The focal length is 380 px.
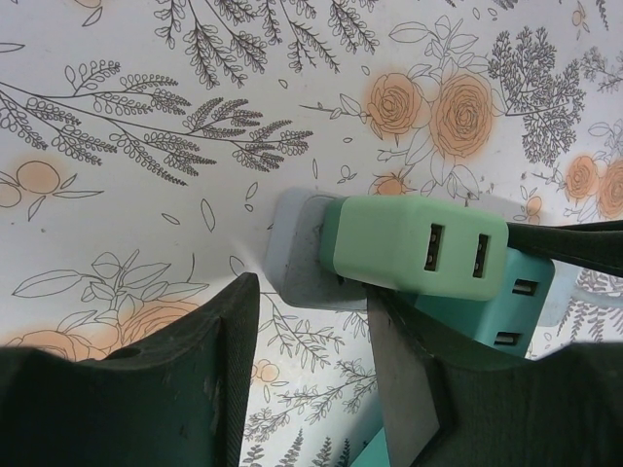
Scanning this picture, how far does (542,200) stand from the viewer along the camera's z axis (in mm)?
225

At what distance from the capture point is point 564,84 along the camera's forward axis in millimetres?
211

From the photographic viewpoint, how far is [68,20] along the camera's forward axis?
118mm

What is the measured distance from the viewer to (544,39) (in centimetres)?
19.8

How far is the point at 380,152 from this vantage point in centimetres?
17.3

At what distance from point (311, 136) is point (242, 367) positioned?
0.308 ft

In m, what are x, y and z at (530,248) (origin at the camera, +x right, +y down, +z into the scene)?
(0.068, 0.004, 0.116)

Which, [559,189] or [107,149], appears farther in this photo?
[559,189]

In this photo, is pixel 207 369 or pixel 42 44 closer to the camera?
pixel 207 369

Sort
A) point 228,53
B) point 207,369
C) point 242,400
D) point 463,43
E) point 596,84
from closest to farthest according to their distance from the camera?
1. point 207,369
2. point 242,400
3. point 228,53
4. point 463,43
5. point 596,84

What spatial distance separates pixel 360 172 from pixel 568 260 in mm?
89

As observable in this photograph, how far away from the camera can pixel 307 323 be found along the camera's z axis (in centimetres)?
17.8

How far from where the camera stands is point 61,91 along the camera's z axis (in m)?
0.12

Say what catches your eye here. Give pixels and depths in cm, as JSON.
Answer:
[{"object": "light green plug", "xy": [419, 244], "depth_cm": 9.8}]

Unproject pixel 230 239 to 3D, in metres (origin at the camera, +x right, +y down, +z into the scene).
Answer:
(-0.031, 0.002, 0.154)

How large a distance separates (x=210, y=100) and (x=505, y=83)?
15.0 cm

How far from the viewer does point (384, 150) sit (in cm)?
17.4

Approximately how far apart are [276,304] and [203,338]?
0.281ft
